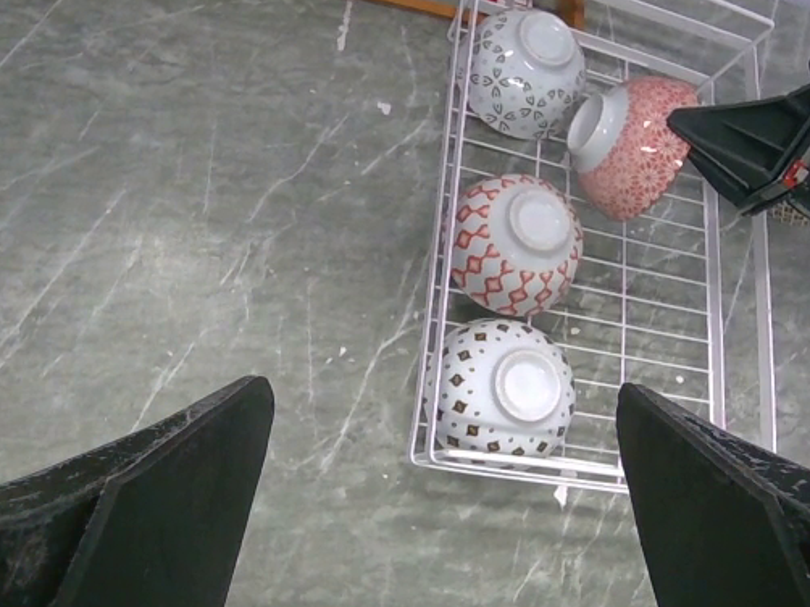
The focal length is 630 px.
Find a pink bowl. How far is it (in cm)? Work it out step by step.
Position in the image: (626, 154)
Edge pixels: (596, 206), (660, 77)
Size in pixels = sqrt((660 - 596)^2 + (206 - 77)^2) = 144 px
Actual size ≈ 10.2 cm
Distance = focal length * actual size / size in pixels = 630 * 10.2 / 144 = 44.6 cm
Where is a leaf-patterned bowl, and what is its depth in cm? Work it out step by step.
Position in the image: (525, 86)
Edge pixels: (517, 136), (537, 10)
Size in pixels = sqrt((537 - 517)^2 + (136 - 10)^2) = 128 px
Actual size ≈ 9.8 cm
Distance = focal length * actual size / size in pixels = 630 * 9.8 / 128 = 48.2 cm
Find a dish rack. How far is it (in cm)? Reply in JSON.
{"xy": [639, 320], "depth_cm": 58.2}
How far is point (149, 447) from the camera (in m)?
0.100
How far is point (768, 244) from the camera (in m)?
0.651
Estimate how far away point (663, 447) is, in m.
0.114
